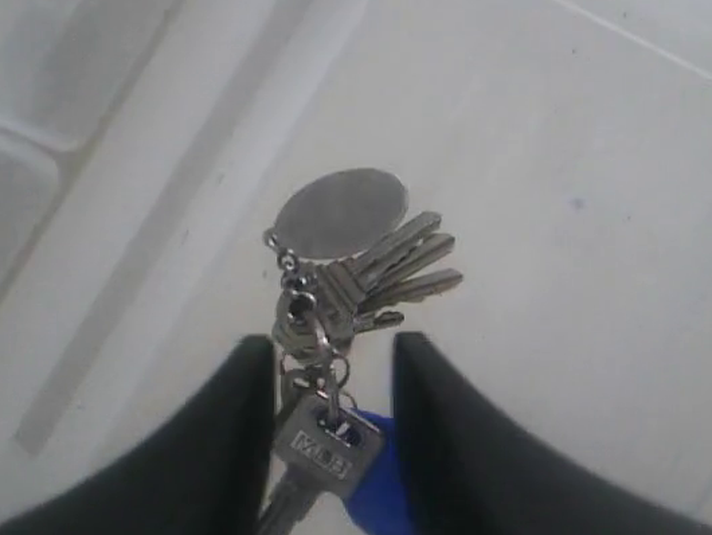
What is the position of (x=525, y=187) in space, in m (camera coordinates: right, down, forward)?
(0.067, -0.031, 0.263)

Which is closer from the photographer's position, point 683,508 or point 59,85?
point 683,508

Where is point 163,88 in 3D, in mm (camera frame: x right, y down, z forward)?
(-90, -83, 304)

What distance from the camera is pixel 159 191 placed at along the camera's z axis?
0.974 ft

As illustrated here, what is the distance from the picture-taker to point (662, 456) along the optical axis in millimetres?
238

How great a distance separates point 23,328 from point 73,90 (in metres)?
0.115

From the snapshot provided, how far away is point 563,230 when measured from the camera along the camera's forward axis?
0.843 ft

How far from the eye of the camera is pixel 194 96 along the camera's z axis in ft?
0.986

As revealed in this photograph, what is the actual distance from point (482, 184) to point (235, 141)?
0.361 feet

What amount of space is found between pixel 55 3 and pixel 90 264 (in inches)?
5.29

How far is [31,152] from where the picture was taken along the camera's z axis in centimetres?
31.5

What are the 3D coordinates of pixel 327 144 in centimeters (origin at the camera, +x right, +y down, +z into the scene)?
(-1.2, -5.3, 28.3)

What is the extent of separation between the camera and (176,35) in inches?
12.09

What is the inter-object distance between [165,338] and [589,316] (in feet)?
0.567

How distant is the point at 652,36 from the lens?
0.858ft

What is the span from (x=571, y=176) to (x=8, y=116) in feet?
0.866

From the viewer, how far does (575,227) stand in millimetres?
256

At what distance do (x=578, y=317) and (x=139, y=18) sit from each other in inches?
9.43

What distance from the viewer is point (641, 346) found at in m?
0.245
